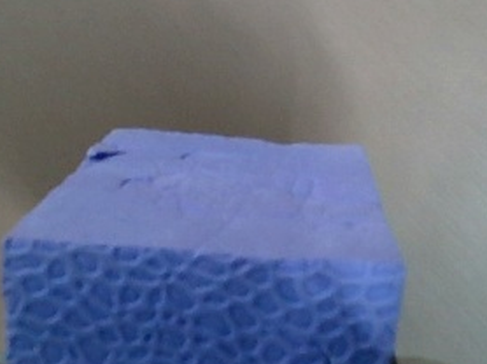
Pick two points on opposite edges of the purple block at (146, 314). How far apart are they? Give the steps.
Real size ~ 5.7 cm
Edges: (7, 314), (398, 314)
Size in pixels = 398 - 7 = 391 px
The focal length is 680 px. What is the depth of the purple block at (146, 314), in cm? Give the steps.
Depth = focal length * real size / size in pixels = 680 * 5.7 / 391 = 9.9 cm
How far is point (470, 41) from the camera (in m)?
0.18
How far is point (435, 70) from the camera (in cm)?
18.0
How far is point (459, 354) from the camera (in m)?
0.19
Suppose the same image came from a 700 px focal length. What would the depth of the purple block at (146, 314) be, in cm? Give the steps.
Depth = focal length * real size / size in pixels = 700 * 5.7 / 391 = 10.2 cm
